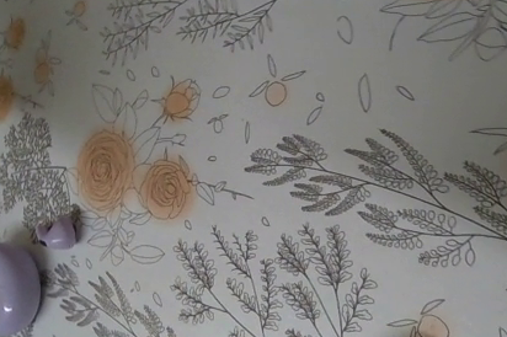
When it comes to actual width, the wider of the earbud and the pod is the pod.
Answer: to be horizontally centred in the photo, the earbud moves right.
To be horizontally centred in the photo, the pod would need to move right.
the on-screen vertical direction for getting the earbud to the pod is down
